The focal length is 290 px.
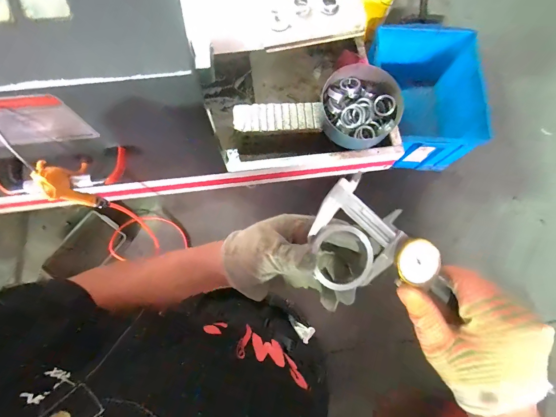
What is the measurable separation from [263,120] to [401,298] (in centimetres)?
63.8

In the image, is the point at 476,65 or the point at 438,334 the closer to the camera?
the point at 438,334

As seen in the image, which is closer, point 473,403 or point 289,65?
point 473,403

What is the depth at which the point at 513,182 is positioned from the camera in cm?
156.4

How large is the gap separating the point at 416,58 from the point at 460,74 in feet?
0.72

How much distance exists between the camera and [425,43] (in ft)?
4.51

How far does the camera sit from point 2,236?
54.94 inches

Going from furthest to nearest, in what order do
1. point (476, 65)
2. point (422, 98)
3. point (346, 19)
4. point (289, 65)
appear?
point (422, 98), point (476, 65), point (289, 65), point (346, 19)

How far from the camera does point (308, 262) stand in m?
0.22

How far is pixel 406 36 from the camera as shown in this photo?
136.3cm

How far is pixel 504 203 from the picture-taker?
1.57 meters

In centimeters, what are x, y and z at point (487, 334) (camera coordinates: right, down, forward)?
(15.5, 9.3, 21.8)

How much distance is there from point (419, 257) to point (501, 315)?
0.219 feet

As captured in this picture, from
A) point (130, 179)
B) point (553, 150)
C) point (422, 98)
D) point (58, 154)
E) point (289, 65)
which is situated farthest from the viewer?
point (553, 150)

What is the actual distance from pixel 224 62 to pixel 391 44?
91.2 cm

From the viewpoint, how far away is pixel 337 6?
0.73m

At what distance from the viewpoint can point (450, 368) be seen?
230 millimetres

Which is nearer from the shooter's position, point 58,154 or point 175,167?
point 58,154

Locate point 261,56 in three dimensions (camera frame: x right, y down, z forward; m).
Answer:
(-0.052, -0.488, 0.944)

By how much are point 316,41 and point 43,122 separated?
2.025ft

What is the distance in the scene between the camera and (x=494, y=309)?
0.718ft

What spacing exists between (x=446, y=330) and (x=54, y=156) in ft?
2.15

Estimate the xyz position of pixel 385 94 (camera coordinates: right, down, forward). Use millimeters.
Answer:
(271, -287, 744)
